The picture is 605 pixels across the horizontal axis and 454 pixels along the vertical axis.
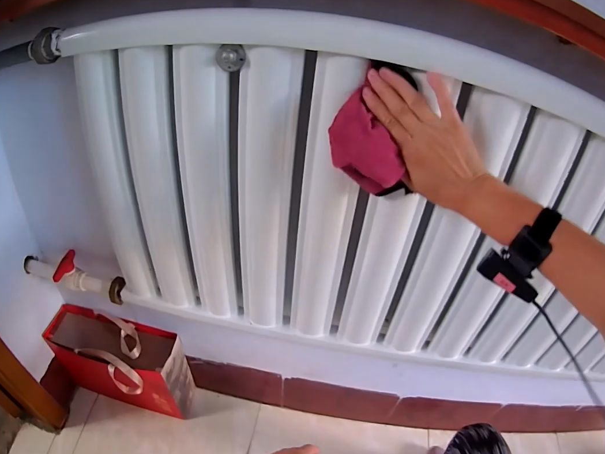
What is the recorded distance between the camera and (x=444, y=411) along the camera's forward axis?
32.24 inches

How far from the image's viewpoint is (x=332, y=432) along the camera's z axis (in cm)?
85.1

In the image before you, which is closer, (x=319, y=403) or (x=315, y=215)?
(x=315, y=215)

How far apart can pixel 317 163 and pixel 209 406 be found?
0.806 m

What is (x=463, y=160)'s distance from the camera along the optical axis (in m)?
0.325

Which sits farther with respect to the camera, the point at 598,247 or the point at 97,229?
the point at 97,229

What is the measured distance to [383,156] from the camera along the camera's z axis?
0.339 meters

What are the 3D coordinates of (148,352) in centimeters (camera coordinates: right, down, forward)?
(-37.6, 28.7, 75.6)

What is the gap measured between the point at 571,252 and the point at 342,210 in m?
0.279

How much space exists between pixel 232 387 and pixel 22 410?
69.6 centimetres

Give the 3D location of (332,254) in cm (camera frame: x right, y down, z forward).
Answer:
(4.2, 3.8, 50.0)

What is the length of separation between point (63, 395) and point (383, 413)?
3.074 ft

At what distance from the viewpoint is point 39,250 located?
0.702 metres

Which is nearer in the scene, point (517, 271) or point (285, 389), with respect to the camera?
point (517, 271)

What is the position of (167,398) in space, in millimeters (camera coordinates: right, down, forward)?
(-355, 423, 783)

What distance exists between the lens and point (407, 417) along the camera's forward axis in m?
0.849

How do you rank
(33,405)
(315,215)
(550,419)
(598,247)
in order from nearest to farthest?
(598,247), (315,215), (33,405), (550,419)

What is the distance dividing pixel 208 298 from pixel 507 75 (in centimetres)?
57.1

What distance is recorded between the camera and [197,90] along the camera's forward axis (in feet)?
1.272

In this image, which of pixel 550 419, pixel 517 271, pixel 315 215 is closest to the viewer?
pixel 517 271

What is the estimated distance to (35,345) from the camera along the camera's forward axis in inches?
27.19

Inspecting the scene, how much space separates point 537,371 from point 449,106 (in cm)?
57.8

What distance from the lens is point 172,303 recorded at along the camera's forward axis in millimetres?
641
